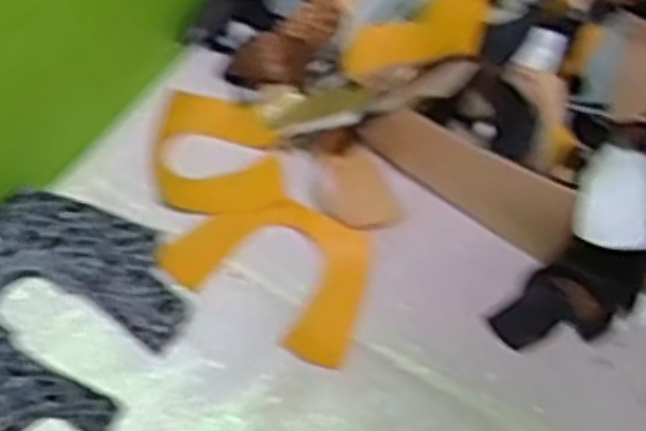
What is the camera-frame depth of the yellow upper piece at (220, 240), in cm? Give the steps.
Opposite edges: (161, 248), (354, 333)
Actual span across the line of sight ~ 17.3 cm
Apparent span = sqrt((354 - 161)**2 + (333 - 248)**2) = 211 px
Focal length ~ 960 px
Depth = focal length * actual span / apparent span = 960 * 17.3 / 211 = 78.7 cm
